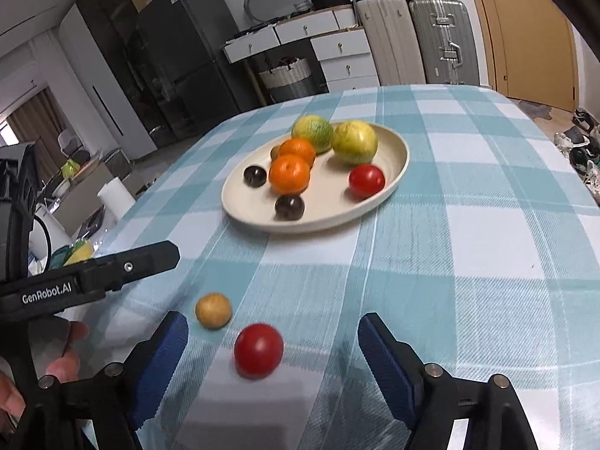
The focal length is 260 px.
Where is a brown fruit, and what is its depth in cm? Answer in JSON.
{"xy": [213, 309], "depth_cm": 17.3}
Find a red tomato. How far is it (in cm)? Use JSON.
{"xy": [259, 350], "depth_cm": 13.3}
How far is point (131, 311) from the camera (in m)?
0.239
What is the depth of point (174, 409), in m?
0.149
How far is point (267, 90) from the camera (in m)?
1.767
